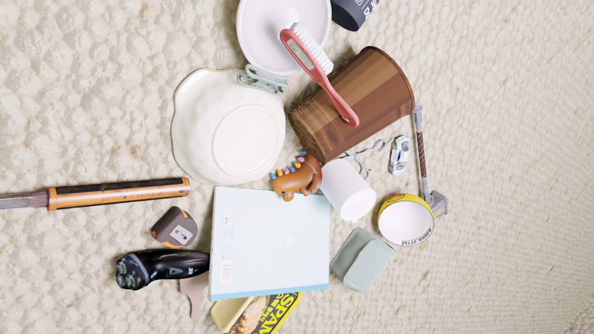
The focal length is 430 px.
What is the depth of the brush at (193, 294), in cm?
73.5
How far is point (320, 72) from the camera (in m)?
0.585
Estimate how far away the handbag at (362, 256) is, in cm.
92.3
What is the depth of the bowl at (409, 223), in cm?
92.6
